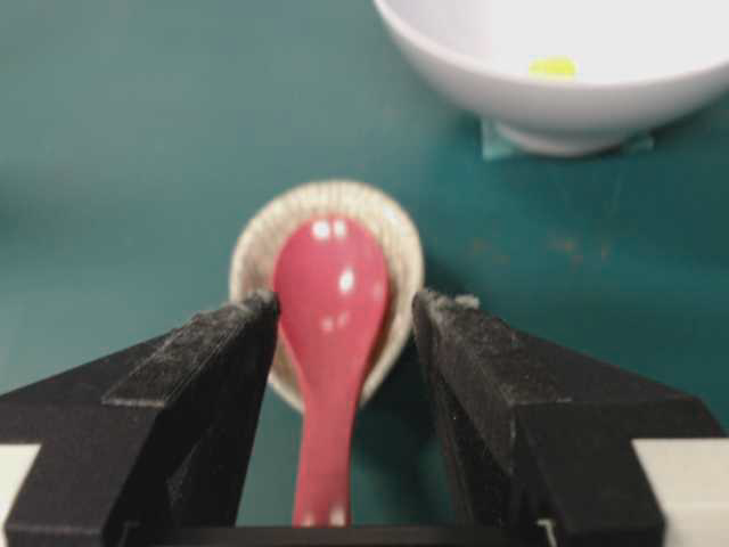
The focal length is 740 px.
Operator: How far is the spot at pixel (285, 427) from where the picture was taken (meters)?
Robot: It's 0.233 meters away.
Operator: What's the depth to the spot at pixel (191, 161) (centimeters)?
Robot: I'd estimate 31.7 centimeters.
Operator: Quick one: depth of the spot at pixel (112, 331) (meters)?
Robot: It's 0.264 meters away.
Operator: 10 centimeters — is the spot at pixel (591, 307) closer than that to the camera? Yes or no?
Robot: No.
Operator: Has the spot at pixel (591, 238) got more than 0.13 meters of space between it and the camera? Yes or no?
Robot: Yes.
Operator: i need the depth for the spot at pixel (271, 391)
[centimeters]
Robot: The depth is 24.1 centimeters.
